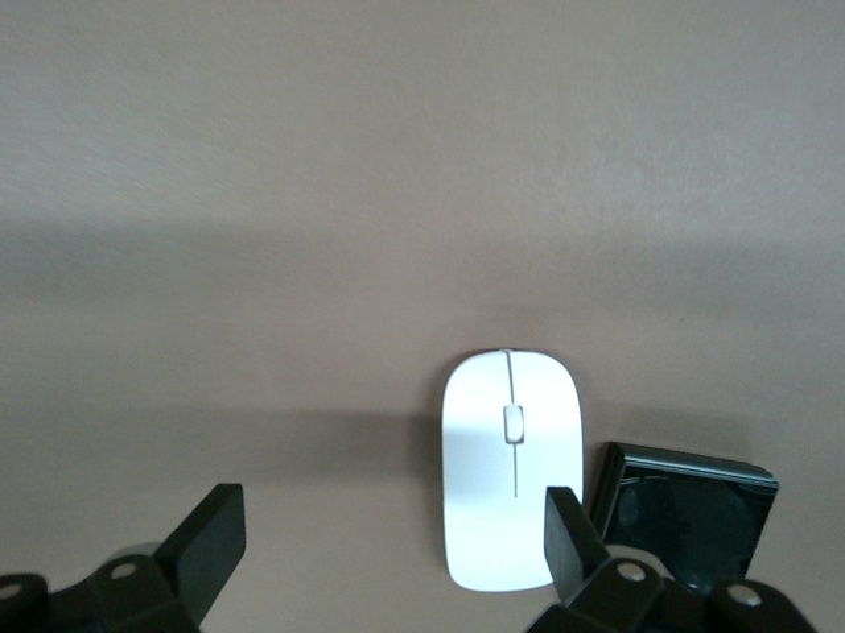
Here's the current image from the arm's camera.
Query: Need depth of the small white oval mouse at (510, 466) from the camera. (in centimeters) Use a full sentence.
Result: The depth of the small white oval mouse at (510, 466) is 20.3 centimeters.
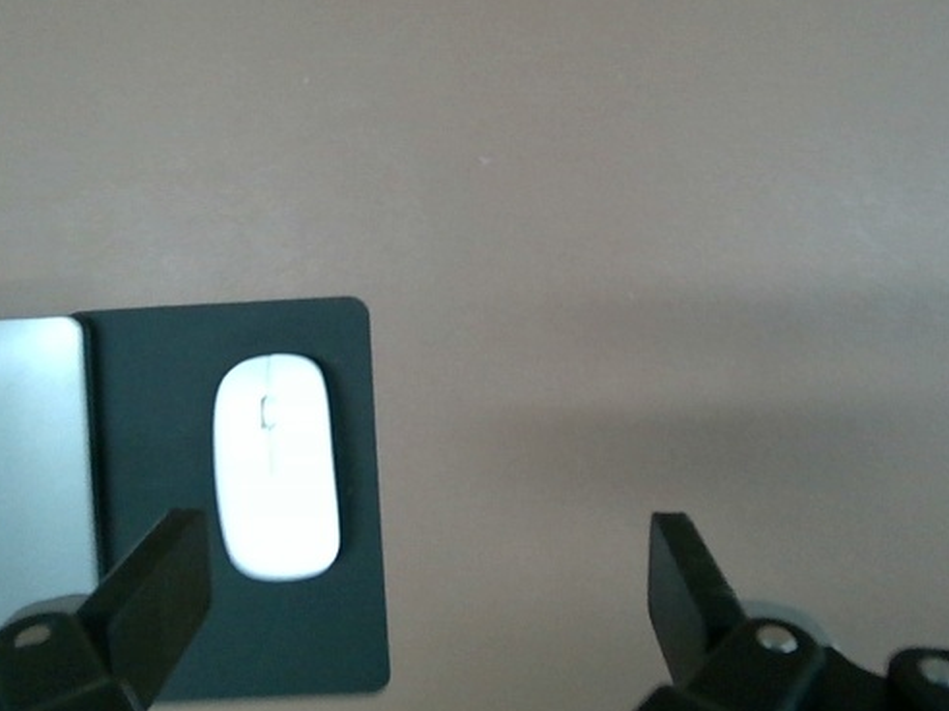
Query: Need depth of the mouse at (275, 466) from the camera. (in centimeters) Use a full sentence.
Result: The depth of the mouse at (275, 466) is 37.6 centimeters.
